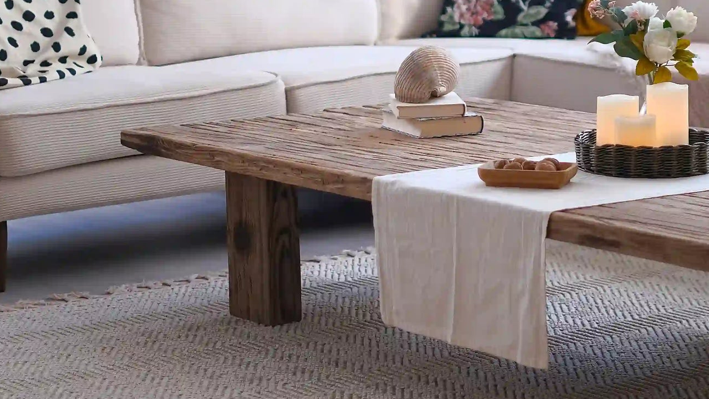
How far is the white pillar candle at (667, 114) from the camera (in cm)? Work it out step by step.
Edge pixels: (667, 82), (667, 146)
Physical size ~ 11.4 cm
Apparent size = 146 - 82 = 64 px
Focal length ~ 1600 px
Distance = focal length * physical size / apparent size = 1600 * 11.4 / 64 = 285.0 cm
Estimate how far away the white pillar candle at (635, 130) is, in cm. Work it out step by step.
Edge pixels: (615, 130), (655, 130)
Physical size ~ 7.2 cm
Apparent size = 655 - 615 = 40 px
Distance = focal length * physical size / apparent size = 1600 * 7.2 / 40 = 288.0 cm
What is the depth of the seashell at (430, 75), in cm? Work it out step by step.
Edge pixels: (395, 75), (458, 75)
Physical size ~ 13.1 cm
Apparent size = 458 - 395 = 63 px
Distance = focal length * physical size / apparent size = 1600 * 13.1 / 63 = 332.7 cm
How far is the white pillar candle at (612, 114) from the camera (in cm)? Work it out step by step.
Edge pixels: (614, 94), (614, 145)
Physical size ~ 9.0 cm
Apparent size = 145 - 94 = 51 px
Distance = focal length * physical size / apparent size = 1600 * 9.0 / 51 = 282.4 cm
